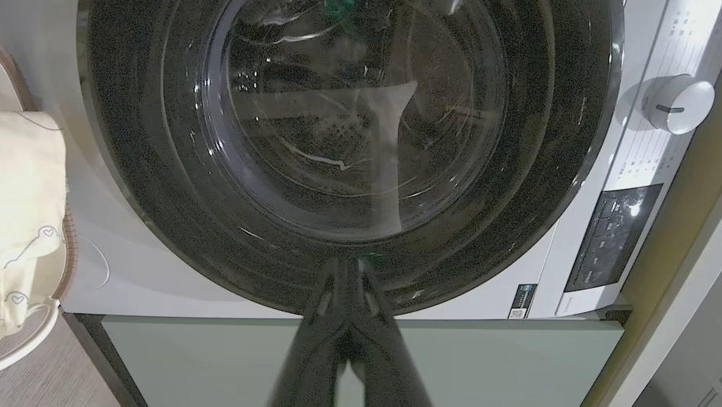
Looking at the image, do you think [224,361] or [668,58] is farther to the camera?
[224,361]

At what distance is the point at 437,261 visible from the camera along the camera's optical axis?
435 mm

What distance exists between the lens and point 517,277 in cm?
50.1

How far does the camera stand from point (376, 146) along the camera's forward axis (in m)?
0.439

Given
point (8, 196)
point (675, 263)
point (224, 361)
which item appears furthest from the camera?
point (224, 361)

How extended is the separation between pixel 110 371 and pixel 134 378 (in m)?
0.120

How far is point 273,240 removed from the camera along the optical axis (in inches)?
17.68

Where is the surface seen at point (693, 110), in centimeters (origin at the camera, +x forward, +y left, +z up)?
(35.7, -30.6, 8.6)

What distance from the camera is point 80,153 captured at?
1.417 feet

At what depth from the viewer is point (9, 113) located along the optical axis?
33.7cm

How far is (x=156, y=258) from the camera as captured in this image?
51.7 cm

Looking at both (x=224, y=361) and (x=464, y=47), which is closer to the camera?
(x=464, y=47)

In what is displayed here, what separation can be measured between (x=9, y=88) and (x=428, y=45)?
15.72 inches

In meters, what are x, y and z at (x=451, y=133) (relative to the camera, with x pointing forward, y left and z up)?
(0.427, -0.098, 0.075)

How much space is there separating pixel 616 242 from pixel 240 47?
481 millimetres

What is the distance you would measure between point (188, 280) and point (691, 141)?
63.5cm

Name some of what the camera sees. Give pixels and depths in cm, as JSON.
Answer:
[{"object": "dark panel", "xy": [613, 234], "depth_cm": 45.8}, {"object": "white dial", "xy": [675, 103], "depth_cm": 35.0}]

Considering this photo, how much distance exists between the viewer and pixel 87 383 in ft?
2.284
